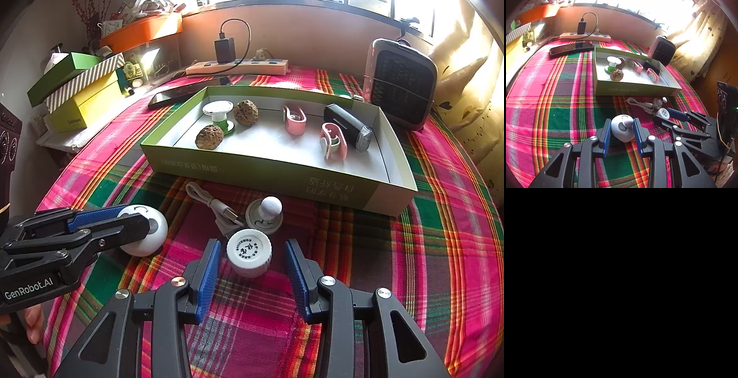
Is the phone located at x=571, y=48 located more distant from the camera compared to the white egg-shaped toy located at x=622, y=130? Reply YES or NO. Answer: YES
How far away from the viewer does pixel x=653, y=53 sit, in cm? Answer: around 32.6 centimetres
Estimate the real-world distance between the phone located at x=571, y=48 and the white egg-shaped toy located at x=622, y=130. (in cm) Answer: around 28.0 centimetres
